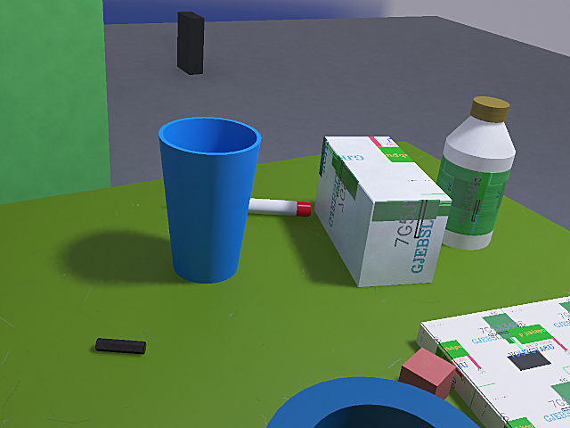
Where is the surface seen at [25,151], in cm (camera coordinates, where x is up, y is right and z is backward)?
(20.4, -84.5, -202.7)

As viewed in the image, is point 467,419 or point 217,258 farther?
point 217,258

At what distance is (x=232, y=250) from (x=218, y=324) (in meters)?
0.062

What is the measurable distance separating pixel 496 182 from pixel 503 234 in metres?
0.083

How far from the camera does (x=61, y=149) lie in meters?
2.088

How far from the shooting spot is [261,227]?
56.2 centimetres

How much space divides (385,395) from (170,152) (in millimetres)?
214

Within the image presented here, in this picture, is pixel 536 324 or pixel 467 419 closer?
pixel 467 419

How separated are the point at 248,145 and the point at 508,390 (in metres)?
0.246

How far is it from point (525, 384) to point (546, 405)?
0.058 ft

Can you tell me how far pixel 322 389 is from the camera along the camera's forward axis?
0.322 metres

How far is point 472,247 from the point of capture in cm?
56.0

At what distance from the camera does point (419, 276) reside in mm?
501

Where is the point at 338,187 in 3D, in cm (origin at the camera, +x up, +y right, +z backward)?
(2.2, 4.6, -52.8)

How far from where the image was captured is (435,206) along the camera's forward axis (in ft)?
1.545

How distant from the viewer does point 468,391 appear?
386mm

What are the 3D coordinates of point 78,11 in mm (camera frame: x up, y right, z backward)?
(625, -636, -1919)

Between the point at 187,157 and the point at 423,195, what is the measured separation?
0.181m

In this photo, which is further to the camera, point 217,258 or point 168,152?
point 217,258

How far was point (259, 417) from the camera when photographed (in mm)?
364

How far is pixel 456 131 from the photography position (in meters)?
0.541

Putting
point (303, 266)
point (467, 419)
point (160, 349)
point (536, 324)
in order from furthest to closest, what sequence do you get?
point (303, 266) > point (536, 324) > point (160, 349) > point (467, 419)

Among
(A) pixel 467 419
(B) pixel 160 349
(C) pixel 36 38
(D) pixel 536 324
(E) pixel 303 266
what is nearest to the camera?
(A) pixel 467 419
